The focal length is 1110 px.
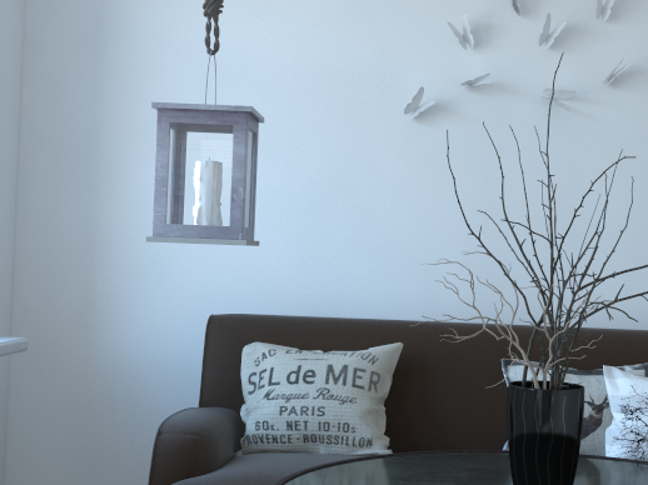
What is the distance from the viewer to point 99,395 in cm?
400

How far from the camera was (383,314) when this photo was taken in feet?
12.7

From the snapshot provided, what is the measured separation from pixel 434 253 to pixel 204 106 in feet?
4.92

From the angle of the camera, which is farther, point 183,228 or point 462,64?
point 462,64

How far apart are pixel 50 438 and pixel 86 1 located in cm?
155

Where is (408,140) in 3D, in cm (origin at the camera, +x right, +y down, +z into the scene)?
(30, -36, 387)

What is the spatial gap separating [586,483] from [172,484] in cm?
114

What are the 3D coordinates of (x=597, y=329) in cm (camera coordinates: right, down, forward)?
(90, 29, 361)

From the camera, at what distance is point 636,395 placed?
324 cm

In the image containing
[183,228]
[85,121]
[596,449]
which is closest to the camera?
[183,228]

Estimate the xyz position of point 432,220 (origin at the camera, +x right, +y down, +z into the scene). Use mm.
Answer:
(379, -77, 3862)

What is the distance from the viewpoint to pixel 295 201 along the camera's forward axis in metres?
3.92

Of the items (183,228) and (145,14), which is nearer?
(183,228)

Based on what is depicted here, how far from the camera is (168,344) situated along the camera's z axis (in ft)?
13.0

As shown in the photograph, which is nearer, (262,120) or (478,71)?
(262,120)

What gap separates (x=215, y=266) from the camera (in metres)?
3.96

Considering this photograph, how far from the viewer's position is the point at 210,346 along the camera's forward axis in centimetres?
371

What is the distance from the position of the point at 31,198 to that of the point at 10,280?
30 centimetres

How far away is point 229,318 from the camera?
3741mm

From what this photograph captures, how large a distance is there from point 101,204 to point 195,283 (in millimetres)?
434

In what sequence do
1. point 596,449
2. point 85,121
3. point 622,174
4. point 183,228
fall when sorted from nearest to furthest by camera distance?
point 183,228 → point 596,449 → point 622,174 → point 85,121

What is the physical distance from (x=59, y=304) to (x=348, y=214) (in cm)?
107

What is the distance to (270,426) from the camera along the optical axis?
3.41 metres
